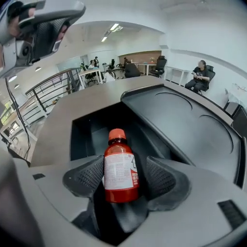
> which is deeper the surface at 137,56 or the surface at 105,68
The surface at 105,68
> What depth does the camera see the surface at 68,107 at?
0.31 m
> Pick the farther one: the surface at 92,100 or the surface at 144,65.
The surface at 144,65
